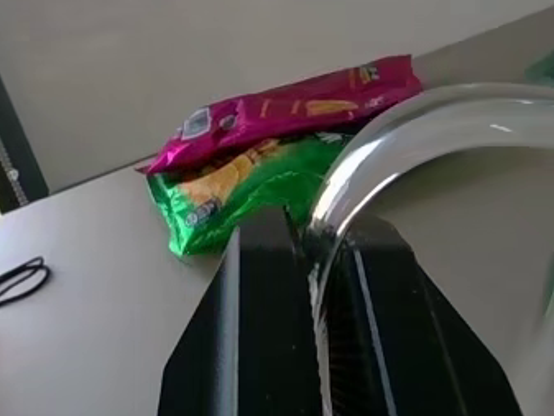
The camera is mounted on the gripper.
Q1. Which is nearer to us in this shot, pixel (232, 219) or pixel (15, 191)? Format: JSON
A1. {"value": "pixel (232, 219)"}

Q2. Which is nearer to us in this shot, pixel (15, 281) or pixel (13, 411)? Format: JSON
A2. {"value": "pixel (13, 411)"}

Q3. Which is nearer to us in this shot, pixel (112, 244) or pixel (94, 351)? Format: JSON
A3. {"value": "pixel (94, 351)"}

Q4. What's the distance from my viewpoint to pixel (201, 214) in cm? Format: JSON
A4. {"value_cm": 37.1}

